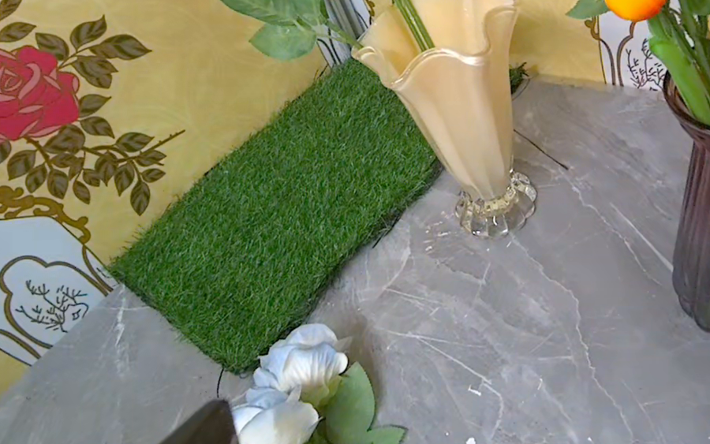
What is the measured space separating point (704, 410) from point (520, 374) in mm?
143

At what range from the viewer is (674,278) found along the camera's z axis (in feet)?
1.373

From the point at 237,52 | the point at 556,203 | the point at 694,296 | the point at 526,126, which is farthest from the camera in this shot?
the point at 237,52

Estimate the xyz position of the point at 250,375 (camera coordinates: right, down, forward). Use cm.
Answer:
(-9.1, 13.2, 58.1)

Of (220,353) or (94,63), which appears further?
(94,63)

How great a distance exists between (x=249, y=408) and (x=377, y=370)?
0.389ft

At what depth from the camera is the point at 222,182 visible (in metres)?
0.810

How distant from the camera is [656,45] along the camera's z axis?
9.43 inches

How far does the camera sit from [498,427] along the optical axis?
44.0 centimetres

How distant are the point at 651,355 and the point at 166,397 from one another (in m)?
0.458

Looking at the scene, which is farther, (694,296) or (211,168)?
(211,168)

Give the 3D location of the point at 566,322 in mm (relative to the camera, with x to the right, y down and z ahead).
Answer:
(190, 84, 465)

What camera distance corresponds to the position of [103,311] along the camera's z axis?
74.0cm

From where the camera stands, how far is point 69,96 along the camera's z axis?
28.26 inches

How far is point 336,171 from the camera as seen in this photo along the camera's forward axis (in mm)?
720

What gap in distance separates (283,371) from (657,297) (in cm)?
32.5

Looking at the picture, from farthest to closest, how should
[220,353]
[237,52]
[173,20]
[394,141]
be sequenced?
[237,52], [173,20], [394,141], [220,353]

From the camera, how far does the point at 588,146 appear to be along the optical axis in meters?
0.581

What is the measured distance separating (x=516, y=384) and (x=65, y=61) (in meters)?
0.613

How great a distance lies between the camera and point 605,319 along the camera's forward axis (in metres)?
0.450

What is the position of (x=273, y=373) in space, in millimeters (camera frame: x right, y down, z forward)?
(-61, 115, 507)

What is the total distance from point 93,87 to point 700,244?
700 mm

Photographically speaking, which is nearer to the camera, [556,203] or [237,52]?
[556,203]
